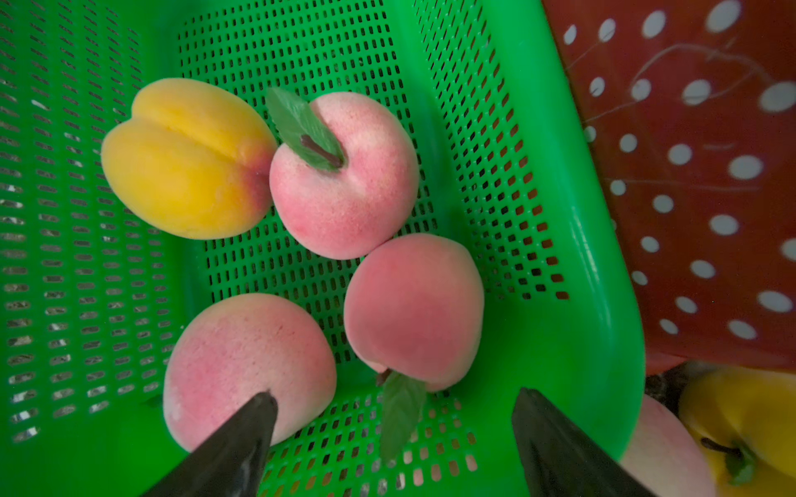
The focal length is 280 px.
If the arm reached for the image centre instead of the green basket @ (106, 285), which way would it need to shift to reach the green basket @ (106, 285), right or left? -> left
Scanning the gripper right-to-left across the camera view, does it line up with the orange-red peach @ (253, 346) after or before crossing where it is now? -> after
If a vertical line through the gripper splits the frame and I delete the piece holding the orange-red peach, is it the right or left piece that gets deleted? -> left
If this photo were rotated a quarter turn clockwise, which part would the green basket @ (106, 285) end up in, top or bottom? -> top
